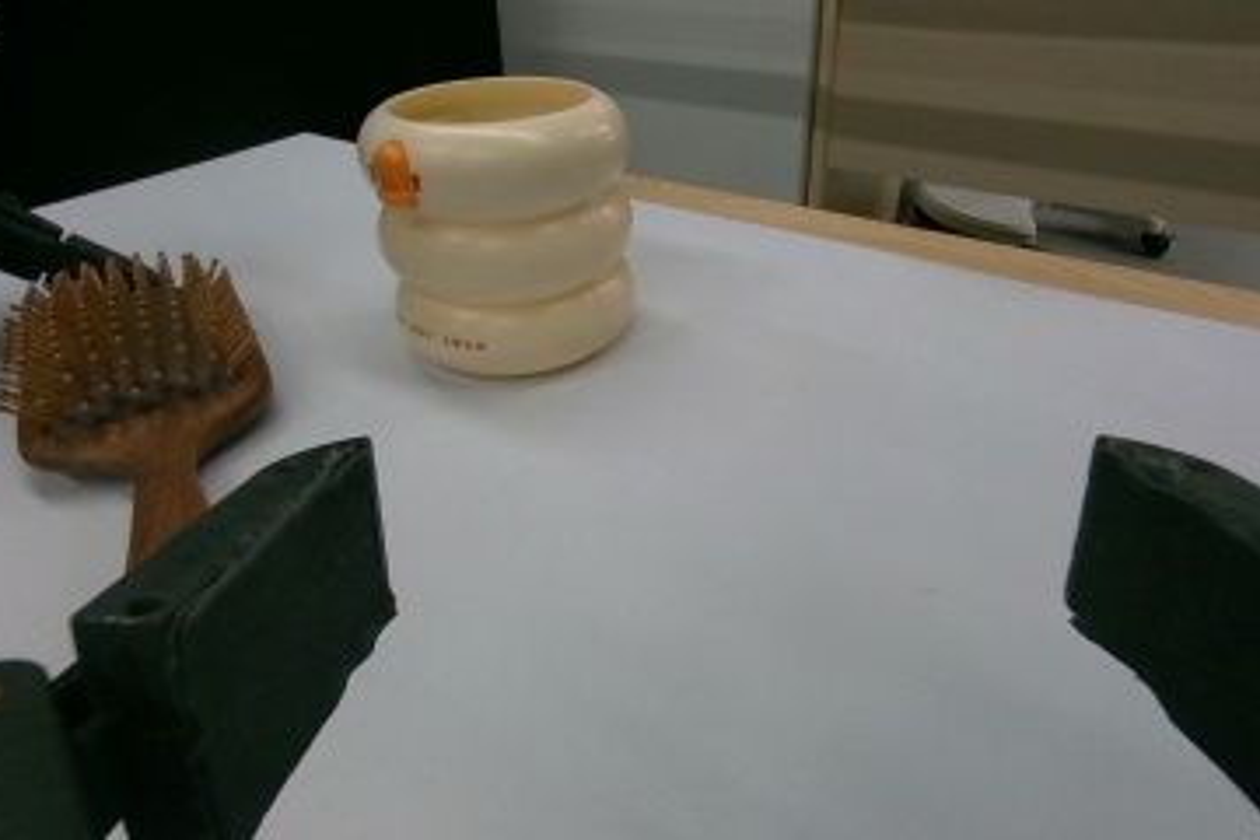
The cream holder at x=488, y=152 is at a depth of 258 mm.
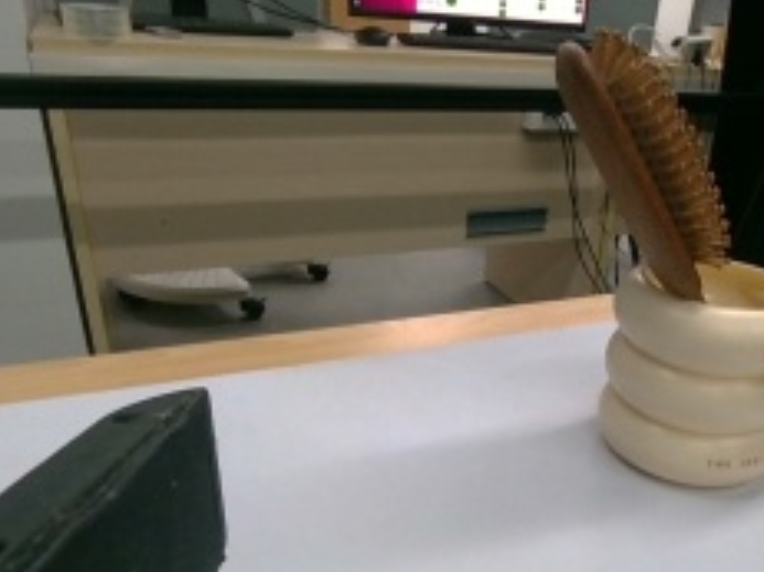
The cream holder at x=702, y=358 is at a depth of 340 mm.
